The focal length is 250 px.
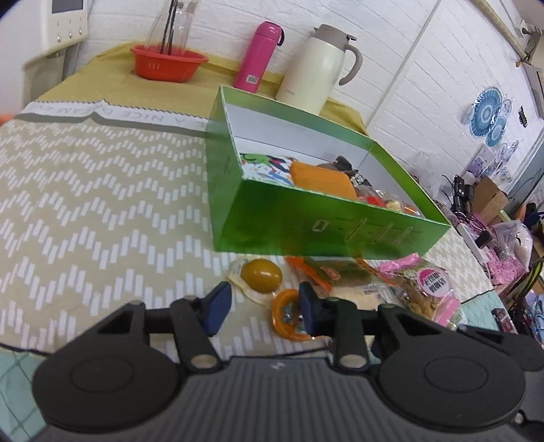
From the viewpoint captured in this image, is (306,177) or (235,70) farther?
(235,70)

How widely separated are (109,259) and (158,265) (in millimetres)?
35

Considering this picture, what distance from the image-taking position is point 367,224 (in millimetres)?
210

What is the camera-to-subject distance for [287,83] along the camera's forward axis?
0.590 metres

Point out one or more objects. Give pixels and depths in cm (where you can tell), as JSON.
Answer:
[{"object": "pink bottle", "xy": [258, 56], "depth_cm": 51.7}, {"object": "cracker pack", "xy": [354, 292], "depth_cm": 19.5}, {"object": "orange ring-shaped pack", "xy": [287, 318]}, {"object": "packed brown egg", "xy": [261, 274], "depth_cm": 16.9}, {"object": "cream thermos jug", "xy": [316, 65], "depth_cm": 53.7}, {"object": "green box", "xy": [326, 228], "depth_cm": 19.8}]

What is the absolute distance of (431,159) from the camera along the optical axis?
1006mm

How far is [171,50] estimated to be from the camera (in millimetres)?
413

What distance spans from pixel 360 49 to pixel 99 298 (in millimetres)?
846

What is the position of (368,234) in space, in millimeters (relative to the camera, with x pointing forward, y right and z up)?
(221, 79, -7)

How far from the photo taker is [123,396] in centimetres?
4.0

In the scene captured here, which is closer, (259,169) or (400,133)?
(259,169)

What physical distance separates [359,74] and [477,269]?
658 mm

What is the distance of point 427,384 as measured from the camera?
0.152ft

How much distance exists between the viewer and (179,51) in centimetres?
42.3

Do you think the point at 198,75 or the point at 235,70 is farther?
the point at 235,70

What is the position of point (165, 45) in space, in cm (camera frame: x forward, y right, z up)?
(39.4, -24.3, 38.4)

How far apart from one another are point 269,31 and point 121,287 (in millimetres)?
614

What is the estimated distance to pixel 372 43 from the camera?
601 millimetres
